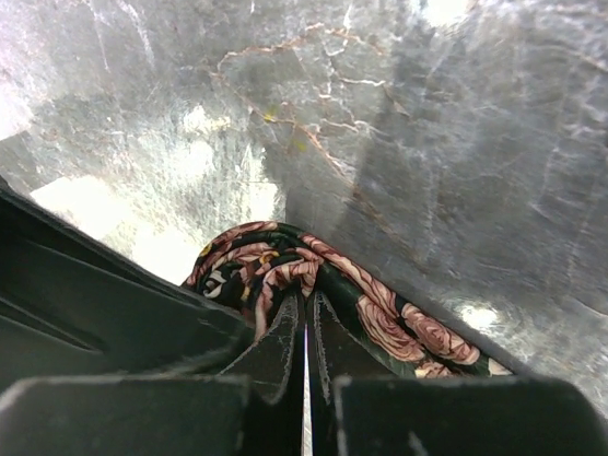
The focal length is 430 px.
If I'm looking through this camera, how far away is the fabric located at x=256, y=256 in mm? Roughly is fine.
About 142 millimeters.
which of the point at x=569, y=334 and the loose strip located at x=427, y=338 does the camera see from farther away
The loose strip located at x=427, y=338.
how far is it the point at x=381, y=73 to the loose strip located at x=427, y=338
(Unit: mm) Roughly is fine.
About 73 millimeters.
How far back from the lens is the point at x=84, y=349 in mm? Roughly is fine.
About 107 millimeters.
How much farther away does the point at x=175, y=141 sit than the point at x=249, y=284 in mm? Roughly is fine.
About 27 millimeters.
